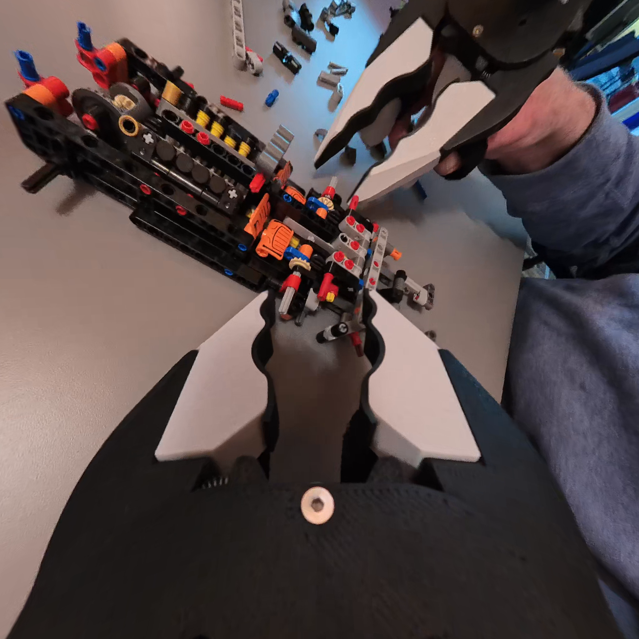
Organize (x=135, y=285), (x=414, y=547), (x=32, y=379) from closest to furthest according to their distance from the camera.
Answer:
1. (x=414, y=547)
2. (x=32, y=379)
3. (x=135, y=285)

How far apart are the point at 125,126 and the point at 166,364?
109 millimetres

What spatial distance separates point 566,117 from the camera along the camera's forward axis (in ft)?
0.700

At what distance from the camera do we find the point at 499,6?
152 mm

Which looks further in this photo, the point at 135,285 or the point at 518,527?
the point at 135,285

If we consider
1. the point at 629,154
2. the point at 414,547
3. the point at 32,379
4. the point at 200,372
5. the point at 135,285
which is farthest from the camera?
the point at 629,154

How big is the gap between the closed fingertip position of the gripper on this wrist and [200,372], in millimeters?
84

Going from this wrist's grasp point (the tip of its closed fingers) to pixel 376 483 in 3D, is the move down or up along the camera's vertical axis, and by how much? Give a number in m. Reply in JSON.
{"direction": "down", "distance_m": 0.050}

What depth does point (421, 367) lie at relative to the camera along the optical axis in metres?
0.084

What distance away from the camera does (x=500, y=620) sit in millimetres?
37

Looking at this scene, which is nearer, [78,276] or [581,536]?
[581,536]

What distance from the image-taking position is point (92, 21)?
15.5cm

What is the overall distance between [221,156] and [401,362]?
13.3 cm

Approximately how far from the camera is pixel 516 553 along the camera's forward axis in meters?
0.043

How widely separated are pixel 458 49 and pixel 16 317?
275mm

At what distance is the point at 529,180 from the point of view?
257 millimetres

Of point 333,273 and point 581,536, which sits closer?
point 581,536

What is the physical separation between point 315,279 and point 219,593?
5.22 inches

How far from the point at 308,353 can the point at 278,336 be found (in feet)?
0.074

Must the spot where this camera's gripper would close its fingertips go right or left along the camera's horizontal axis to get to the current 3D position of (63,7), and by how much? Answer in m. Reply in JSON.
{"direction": "left", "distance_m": 0.142}

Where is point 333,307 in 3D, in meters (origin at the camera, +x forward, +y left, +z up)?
(0.180, -0.009, 0.008)

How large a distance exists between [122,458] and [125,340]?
0.079 meters

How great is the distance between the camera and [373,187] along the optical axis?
0.599 feet

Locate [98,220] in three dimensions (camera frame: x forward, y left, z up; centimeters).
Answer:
(13.0, 10.7, 4.8)

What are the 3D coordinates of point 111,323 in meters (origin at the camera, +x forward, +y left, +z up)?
(0.122, 0.094, -0.002)

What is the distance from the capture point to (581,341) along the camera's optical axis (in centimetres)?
25.1

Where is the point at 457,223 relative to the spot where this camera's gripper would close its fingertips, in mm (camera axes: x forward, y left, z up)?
(165, -163, 98)
